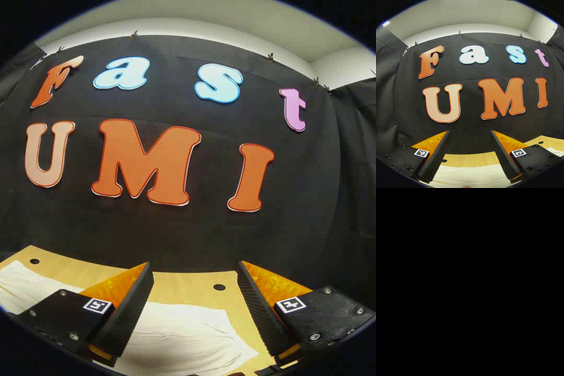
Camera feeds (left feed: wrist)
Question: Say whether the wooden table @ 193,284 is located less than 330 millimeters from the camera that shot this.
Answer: No.

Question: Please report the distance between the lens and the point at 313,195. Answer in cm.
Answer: Around 71.3 centimeters.

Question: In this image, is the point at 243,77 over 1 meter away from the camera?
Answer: No.

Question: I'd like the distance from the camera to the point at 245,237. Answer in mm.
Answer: Around 713 millimeters.

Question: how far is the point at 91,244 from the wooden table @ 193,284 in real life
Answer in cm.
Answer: Around 47.8 centimeters.

